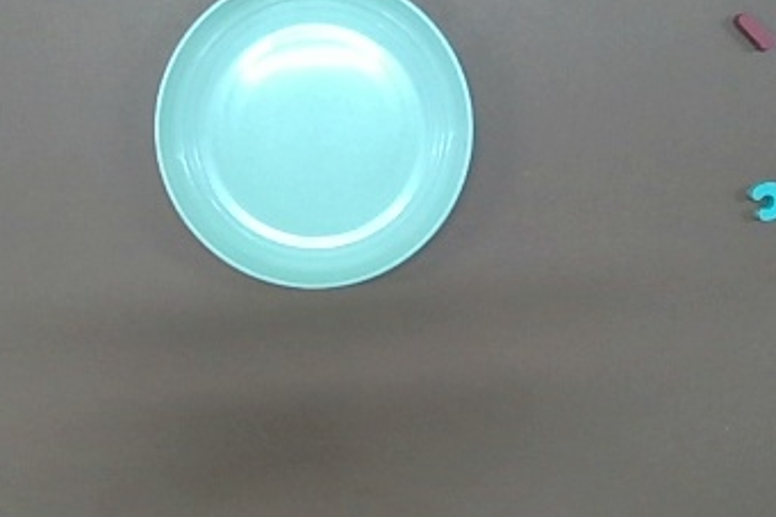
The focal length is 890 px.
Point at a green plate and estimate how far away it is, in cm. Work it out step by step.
Pixel: (315, 121)
Edge pixels: (155, 129), (472, 129)
Apparent span = 472 - 155 = 317 px
Physical span ~ 19.7 cm
Distance = focal length * physical span / apparent span = 890 * 19.7 / 317 = 55.3 cm
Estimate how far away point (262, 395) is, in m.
0.592
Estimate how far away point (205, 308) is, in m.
0.586
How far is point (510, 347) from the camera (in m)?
0.584
